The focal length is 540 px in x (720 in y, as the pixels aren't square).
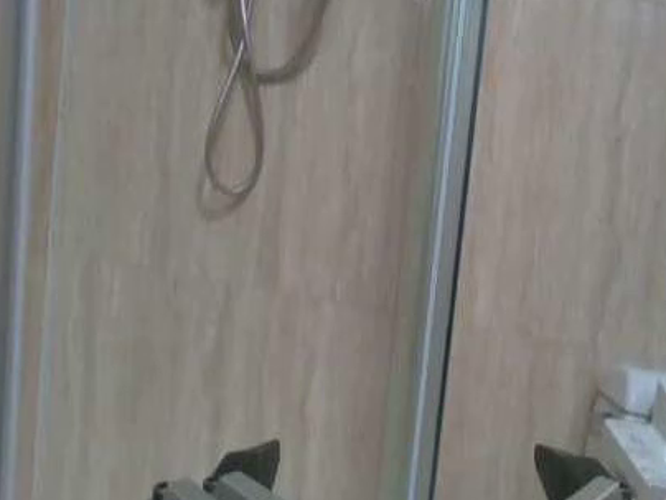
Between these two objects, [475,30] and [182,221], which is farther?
[182,221]

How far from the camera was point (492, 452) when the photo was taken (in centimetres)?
114.6

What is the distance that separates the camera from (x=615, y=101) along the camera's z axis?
3.706 feet

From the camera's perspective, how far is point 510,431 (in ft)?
3.752

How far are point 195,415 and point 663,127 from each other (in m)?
1.126

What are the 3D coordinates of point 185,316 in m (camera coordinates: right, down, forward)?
(-0.313, 0.106, 1.183)

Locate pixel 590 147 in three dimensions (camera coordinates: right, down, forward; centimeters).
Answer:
(56.7, -17.0, 113.4)

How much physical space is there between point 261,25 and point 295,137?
19.2cm

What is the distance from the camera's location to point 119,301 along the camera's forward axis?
1192mm

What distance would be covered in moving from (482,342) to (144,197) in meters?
0.766

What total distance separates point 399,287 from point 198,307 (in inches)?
17.07

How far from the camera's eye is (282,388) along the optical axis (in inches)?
45.97

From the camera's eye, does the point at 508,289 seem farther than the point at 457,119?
Yes

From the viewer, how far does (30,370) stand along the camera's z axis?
1.160 metres

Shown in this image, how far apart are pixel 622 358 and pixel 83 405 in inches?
46.53

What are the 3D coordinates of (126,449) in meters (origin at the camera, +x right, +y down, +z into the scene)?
(-0.444, 0.324, 1.192)

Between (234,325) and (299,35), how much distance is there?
48.6 centimetres

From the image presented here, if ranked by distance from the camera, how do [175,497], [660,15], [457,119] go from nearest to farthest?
[175,497]
[457,119]
[660,15]

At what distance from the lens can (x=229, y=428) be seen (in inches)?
46.30

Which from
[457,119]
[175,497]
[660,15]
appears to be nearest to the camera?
[175,497]

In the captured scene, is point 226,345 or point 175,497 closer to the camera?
point 175,497

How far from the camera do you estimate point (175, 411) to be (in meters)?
1.185

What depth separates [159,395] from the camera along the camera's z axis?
1187 mm
